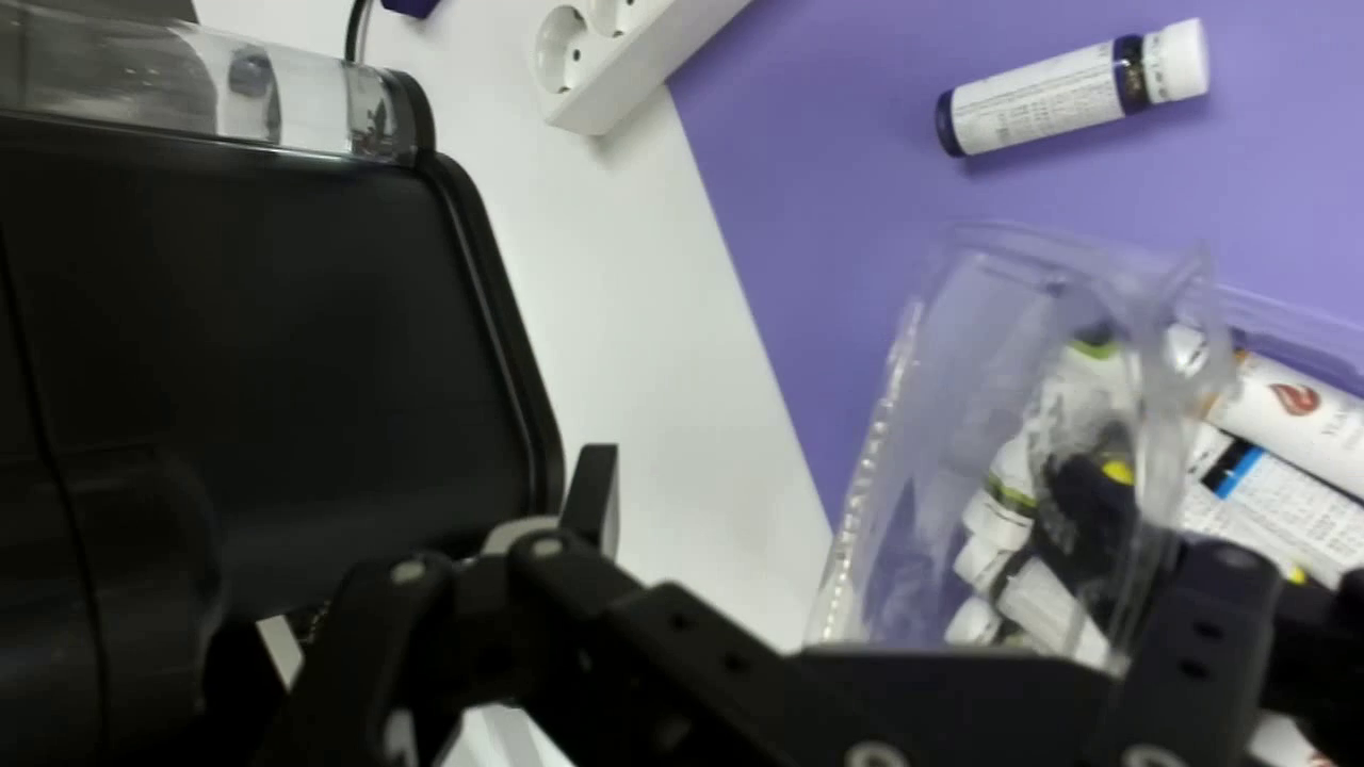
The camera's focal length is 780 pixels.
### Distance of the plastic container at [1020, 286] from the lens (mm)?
roughly 279 mm

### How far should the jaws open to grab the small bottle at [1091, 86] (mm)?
roughly 23 mm

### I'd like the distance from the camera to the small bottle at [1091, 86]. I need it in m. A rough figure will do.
roughly 0.24 m

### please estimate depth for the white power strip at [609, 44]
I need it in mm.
roughly 353 mm

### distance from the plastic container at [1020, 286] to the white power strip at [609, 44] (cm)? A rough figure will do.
roughly 21 cm

